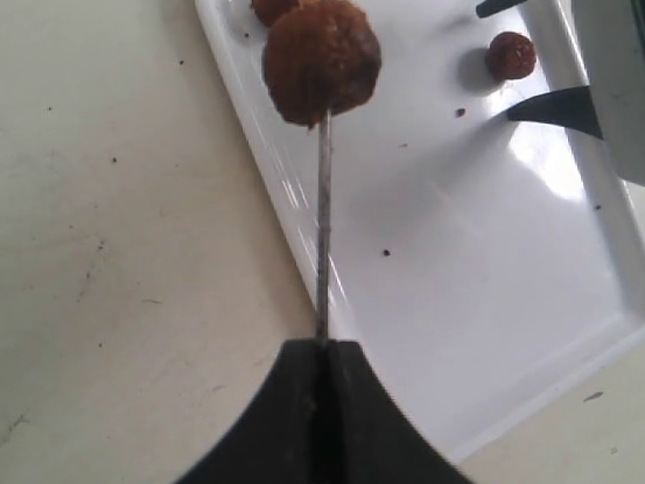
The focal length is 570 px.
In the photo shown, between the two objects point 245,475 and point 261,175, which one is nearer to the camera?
point 245,475

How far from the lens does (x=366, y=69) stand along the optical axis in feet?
0.358

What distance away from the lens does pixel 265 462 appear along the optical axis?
0.241ft

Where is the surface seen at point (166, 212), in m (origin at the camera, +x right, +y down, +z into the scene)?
(-0.066, -0.012, 0.243)

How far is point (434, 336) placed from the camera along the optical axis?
28.5 centimetres

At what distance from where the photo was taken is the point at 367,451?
7.7cm

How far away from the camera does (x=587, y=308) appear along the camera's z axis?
322 mm

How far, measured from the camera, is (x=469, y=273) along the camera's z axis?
295mm

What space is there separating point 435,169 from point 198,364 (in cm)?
14.8

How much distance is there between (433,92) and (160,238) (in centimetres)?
15.5

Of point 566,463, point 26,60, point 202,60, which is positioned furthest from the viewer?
point 566,463

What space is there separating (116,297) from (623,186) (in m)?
0.276

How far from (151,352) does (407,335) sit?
11.9cm

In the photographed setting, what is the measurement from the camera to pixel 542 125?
31.8 centimetres

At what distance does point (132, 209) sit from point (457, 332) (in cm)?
16.6

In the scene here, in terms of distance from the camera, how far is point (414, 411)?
0.912ft

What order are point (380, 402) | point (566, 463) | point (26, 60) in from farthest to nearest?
point (566, 463)
point (26, 60)
point (380, 402)

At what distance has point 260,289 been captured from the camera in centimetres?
25.6

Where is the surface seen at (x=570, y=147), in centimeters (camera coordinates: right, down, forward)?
(14.0, -5.3, 32.5)

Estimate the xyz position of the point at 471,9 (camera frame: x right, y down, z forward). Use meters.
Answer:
(0.080, -0.124, 0.306)

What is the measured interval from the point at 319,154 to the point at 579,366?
7.31 inches

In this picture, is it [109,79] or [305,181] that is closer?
[109,79]

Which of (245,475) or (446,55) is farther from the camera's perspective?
(446,55)
